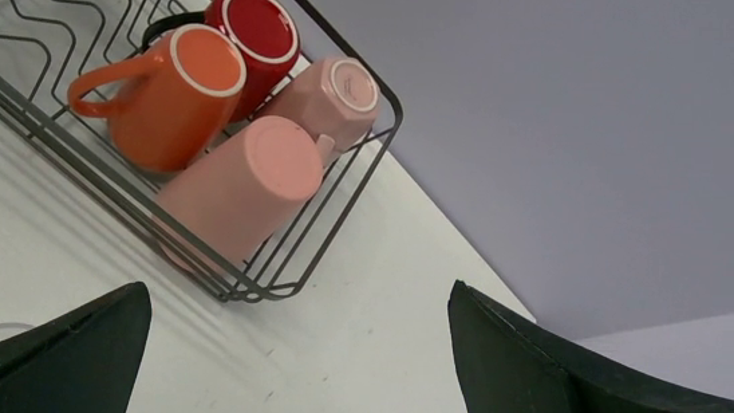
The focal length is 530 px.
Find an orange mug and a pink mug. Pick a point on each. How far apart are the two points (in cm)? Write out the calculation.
Orange mug: pixel (178, 98), depth ≈ 35.6 cm
Pink mug: pixel (247, 187), depth ≈ 33.0 cm
Difference across the image ≈ 8.0 cm
Depth difference = 35.6 − 33.0 = 2.6 cm
Straight-line distance = √(difference across the image² + depth difference²) = √(8.0² + 2.6²) = 8.4 cm
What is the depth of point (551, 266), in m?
0.635
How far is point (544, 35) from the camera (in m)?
0.466
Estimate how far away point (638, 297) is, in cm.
60.0
